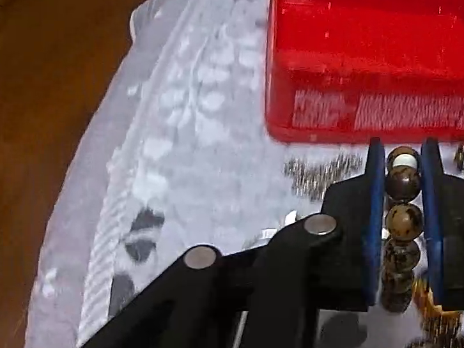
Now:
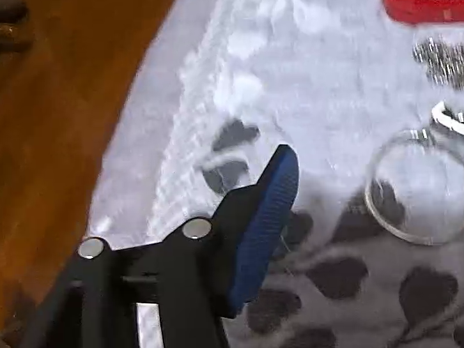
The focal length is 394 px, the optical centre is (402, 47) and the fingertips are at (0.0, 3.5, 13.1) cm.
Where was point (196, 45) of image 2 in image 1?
[120, 142]
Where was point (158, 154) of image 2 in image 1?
[93, 227]
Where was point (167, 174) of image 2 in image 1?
[99, 242]
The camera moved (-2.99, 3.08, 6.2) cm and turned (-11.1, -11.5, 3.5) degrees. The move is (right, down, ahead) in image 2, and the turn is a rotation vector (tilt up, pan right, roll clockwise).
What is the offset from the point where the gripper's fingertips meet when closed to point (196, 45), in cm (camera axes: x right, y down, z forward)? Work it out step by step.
In image 1: (120, 142)
Lens distortion: too large to triangulate
Depth ≈ 19.6 cm
Right of the camera ≈ -11.4 cm
Down from the camera ≈ -0.1 cm
From the fingertips = (right, down, depth) - fingertips = (-11.4, -0.1, 19.6) - (0.0, 3.5, 13.1) = (-11.4, -3.6, 6.5) cm
If I closed now, would that point be between the fingertips? no
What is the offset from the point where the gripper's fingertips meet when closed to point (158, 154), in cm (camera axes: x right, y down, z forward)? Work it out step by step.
In image 1: (93, 227)
Lens distortion: too large to triangulate
Depth ≈ 14.5 cm
Right of the camera ≈ -10.8 cm
Down from the camera ≈ 4.7 cm
From the fingertips = (right, down, depth) - fingertips = (-10.8, 4.7, 14.5) - (0.0, 3.5, 13.1) = (-10.8, 1.2, 1.4) cm
If I closed now, would that point be between the fingertips? no
